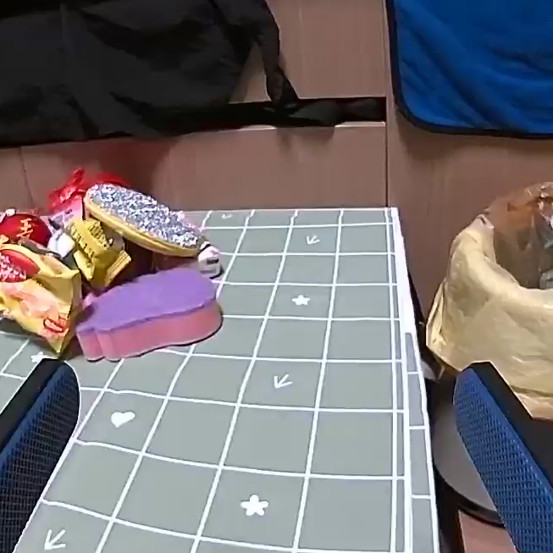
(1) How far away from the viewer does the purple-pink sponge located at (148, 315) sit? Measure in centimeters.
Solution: 36.6 cm
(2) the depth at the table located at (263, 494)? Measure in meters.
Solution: 0.255 m
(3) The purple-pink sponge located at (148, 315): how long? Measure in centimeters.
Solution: 10.7 cm
